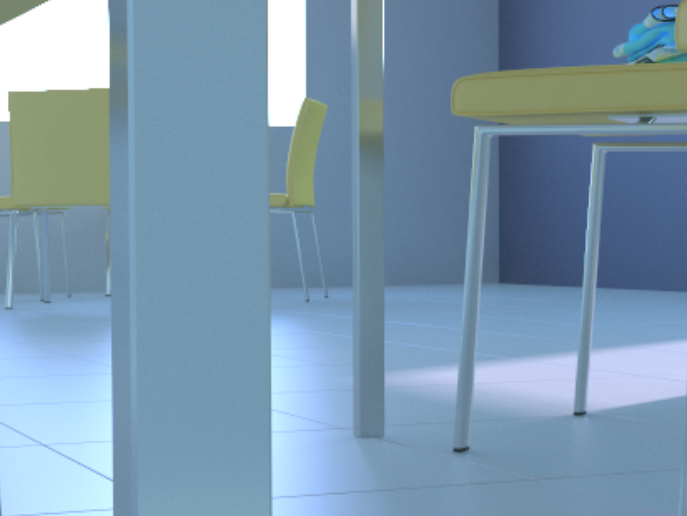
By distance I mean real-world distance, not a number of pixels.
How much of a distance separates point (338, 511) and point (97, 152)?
11.7 feet

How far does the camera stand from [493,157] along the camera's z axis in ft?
22.9

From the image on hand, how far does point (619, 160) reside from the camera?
619cm

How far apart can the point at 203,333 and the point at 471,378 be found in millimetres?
1218

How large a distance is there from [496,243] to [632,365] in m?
4.46

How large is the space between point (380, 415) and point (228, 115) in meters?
1.34

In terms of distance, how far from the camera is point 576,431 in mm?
1688

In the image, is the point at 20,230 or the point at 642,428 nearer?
the point at 642,428

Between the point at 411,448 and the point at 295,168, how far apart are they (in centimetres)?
361

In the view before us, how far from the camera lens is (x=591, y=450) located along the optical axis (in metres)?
1.54

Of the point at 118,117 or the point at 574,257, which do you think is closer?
the point at 118,117

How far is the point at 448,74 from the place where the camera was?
271 inches

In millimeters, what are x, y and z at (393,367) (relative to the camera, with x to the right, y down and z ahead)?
(82, 184, 2517)

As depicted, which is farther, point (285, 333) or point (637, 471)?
point (285, 333)

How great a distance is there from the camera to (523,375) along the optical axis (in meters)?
2.37

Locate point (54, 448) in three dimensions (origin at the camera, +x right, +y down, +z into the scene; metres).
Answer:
(-0.30, 0.20, 1.52)

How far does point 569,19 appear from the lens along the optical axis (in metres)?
6.49

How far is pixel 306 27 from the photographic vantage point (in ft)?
21.6

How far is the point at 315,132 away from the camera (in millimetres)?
5246

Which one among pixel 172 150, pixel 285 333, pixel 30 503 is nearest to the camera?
pixel 172 150

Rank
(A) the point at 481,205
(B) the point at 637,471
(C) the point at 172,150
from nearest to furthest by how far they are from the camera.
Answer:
1. (C) the point at 172,150
2. (B) the point at 637,471
3. (A) the point at 481,205

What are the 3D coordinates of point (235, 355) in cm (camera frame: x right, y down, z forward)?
(-2, 2, 32)

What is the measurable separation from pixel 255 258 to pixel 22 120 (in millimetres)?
4450
